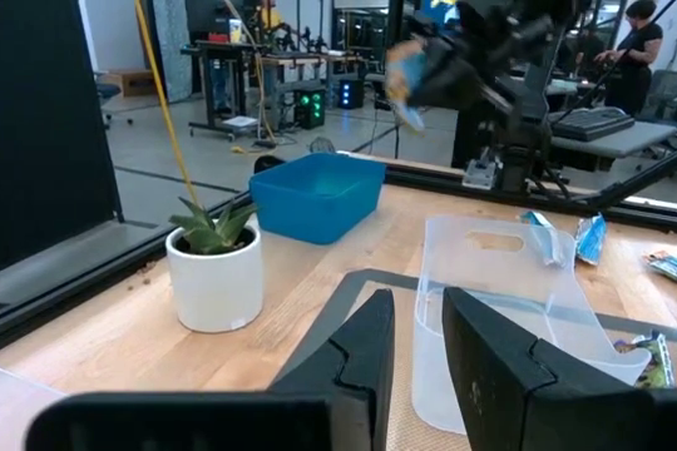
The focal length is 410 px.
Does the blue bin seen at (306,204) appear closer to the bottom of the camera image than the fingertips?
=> no
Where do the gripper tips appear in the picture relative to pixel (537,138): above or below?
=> below
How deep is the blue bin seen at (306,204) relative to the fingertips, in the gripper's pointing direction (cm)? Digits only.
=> 38.6
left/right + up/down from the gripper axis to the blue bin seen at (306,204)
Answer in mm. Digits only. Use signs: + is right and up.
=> [-100, -87]
